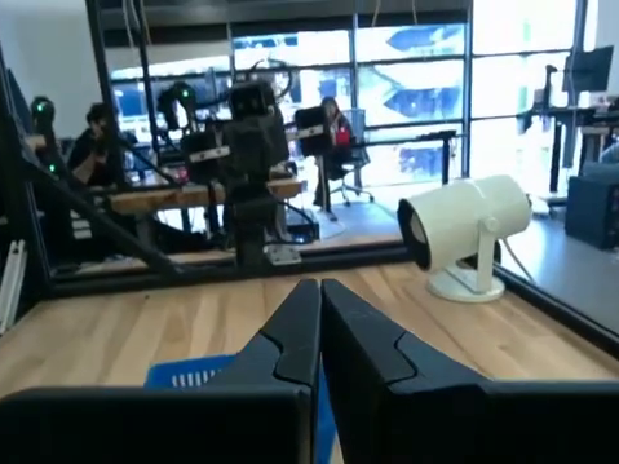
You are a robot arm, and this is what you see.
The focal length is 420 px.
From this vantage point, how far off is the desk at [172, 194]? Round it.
About 65 inches.
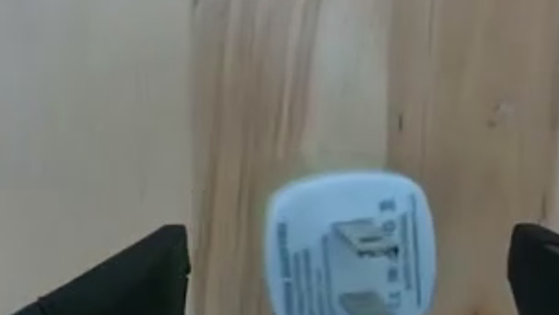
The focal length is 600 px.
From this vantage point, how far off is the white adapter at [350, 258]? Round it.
About 4 inches.
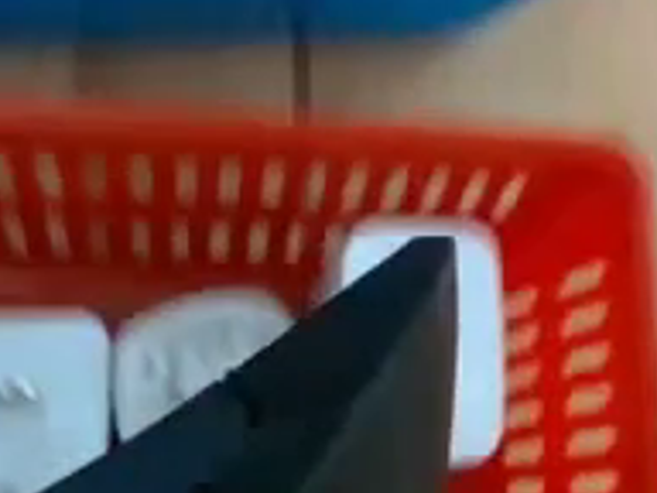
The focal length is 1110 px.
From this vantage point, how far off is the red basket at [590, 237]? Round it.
About 8 inches.
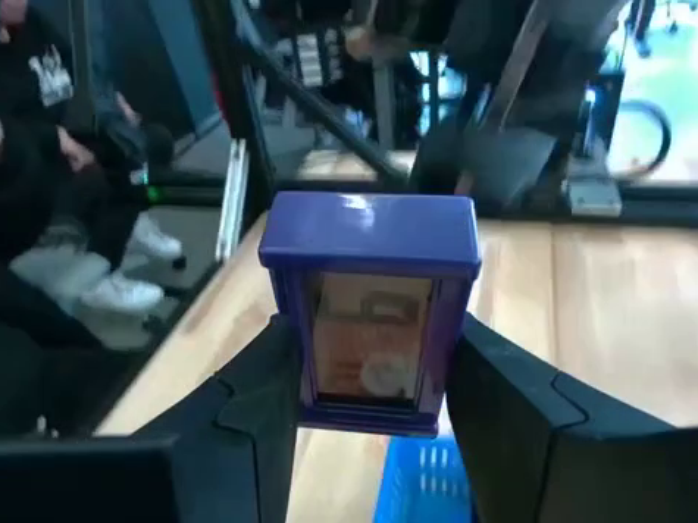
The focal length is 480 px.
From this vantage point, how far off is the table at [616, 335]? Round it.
About 17 inches.
